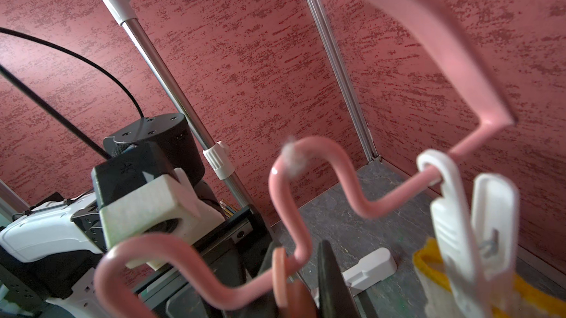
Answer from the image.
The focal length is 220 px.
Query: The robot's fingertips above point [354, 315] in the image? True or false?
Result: True.
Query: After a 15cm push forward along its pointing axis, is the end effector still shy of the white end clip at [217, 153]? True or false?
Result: True.
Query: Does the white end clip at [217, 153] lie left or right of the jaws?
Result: Left.
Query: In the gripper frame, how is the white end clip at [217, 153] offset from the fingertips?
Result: 13.0cm left, 9.0cm down, 22.0cm forward.
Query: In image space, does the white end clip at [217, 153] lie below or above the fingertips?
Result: Above.
